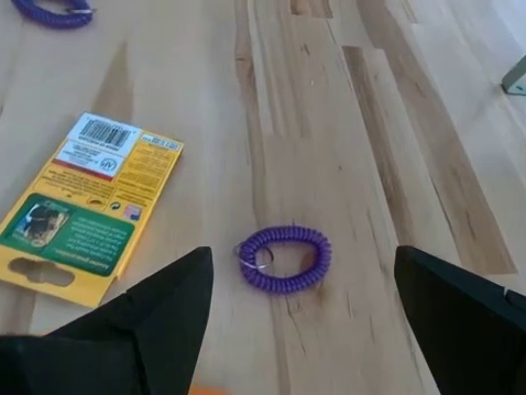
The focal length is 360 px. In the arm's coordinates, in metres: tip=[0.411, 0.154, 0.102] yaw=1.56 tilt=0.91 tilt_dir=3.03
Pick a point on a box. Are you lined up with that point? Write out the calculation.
Box: pixel (56, 249)
Going straight down, the gripper lands at: (273, 328)
Gap right in the image ≈ -0.120 m
Gap up in the image ≈ 0.033 m
Image right, in the arm's axes = (cos(yaw), sin(yaw)) = (cos(1.56), sin(1.56)) = (0.011, 1.000)
Image up, in the arm's axes = (-sin(yaw), cos(yaw)) = (-1.000, 0.011)
Move = gap right * image right + gap up * image up = -0.120 * (0.011, 1.000) + 0.033 * (-1.000, 0.011) = (-0.034, -0.120) m
Target = tip + move = (0.411, 0.154) + (-0.034, -0.120) = (0.377, 0.034) m
Distance to move = sqrt((-0.034)^2 + (-0.120)^2) = 0.125 m
Lined up (within 0.02 m)? 0.125 >= 0.02, so no
